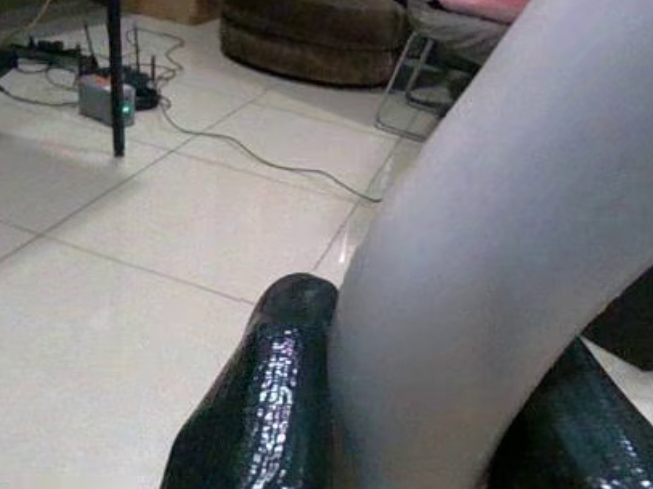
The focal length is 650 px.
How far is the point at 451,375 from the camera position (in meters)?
0.061

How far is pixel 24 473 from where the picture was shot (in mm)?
838

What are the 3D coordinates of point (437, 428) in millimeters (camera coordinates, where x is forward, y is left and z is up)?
(63, -11, -18)

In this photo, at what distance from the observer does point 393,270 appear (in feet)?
0.217

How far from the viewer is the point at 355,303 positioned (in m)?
0.071

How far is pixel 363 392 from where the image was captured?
0.067 m

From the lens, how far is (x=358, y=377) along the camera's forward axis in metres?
0.067

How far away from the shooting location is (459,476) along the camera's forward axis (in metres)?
0.066

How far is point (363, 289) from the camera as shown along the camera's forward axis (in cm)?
7.1

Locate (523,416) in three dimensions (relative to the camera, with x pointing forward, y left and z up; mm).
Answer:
(64, -20, -17)

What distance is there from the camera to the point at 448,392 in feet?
0.202

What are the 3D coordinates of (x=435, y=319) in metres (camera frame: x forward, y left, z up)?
(0.061, -0.010, -0.007)
